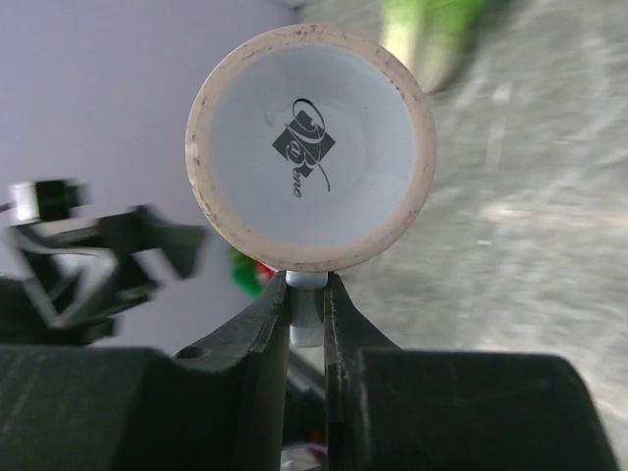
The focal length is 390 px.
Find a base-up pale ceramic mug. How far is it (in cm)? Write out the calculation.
Pixel: (310, 137)
Opposite edges: (185, 148), (435, 148)
Size in the image = 435 - 185 = 250 px
Physical size: about 6.6 cm
Distance = focal length * physical size / size in the image = 390 * 6.6 / 250 = 10.3 cm
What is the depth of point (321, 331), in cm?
13.7
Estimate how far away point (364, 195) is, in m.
0.105
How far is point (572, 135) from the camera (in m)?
0.354
